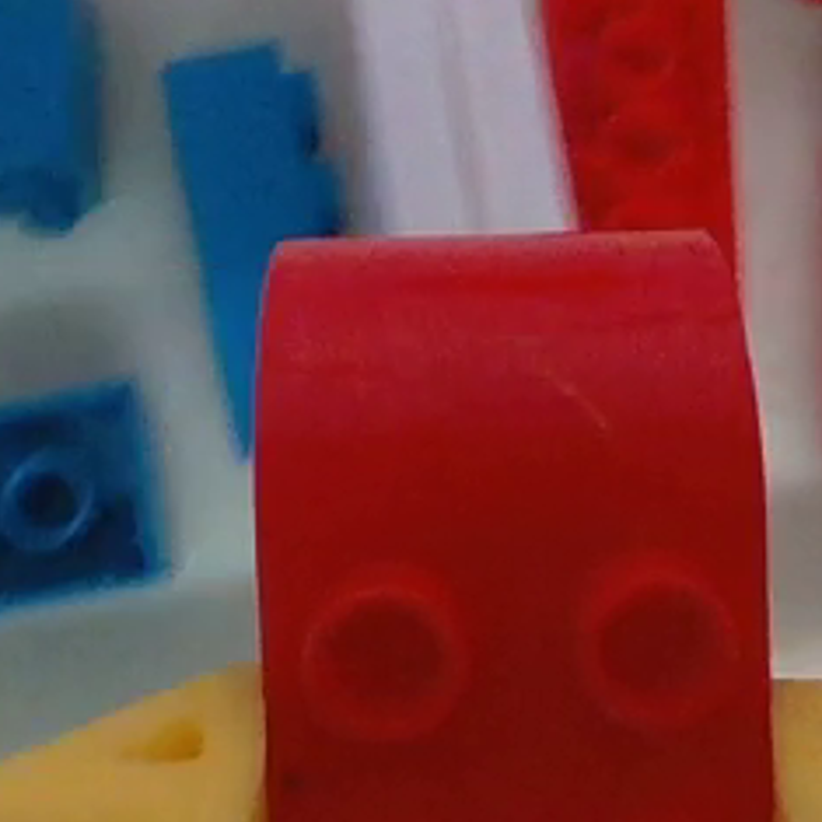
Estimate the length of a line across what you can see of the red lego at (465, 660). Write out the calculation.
Physical size ≈ 2.9 cm
Opposite edges: (263, 665), (767, 653)
Apparent size = √((767 − 263)² + (665 − 653)²) = 504 px
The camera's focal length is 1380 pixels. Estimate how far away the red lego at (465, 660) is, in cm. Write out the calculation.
Depth = focal length × physical size / apparent size = 1380 × 2.9 / 504 = 7.9 cm
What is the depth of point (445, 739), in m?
0.078
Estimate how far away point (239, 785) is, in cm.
7.5
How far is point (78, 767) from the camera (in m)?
0.076
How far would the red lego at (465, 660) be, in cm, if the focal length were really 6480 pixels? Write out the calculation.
Depth = focal length × physical size / apparent size = 6480 × 2.9 / 504 = 37.3 cm
